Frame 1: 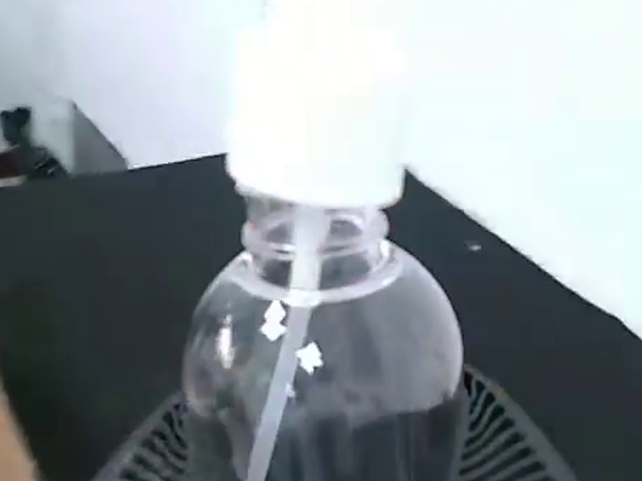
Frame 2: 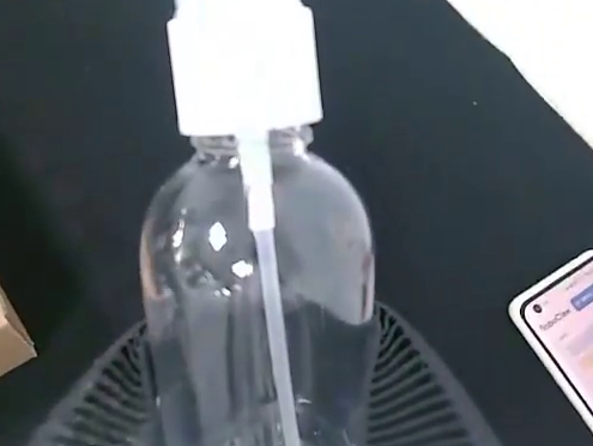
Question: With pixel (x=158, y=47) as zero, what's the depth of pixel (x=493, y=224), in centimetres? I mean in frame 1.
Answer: -33.9

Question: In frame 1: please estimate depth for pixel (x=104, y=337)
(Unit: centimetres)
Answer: 31.5

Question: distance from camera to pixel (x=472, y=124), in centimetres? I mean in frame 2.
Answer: 33.7

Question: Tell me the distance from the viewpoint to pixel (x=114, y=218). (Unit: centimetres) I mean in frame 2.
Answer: 26.5

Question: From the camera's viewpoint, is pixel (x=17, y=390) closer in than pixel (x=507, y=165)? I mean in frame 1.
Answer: yes

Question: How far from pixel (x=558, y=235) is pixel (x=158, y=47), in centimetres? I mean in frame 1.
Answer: 58.7

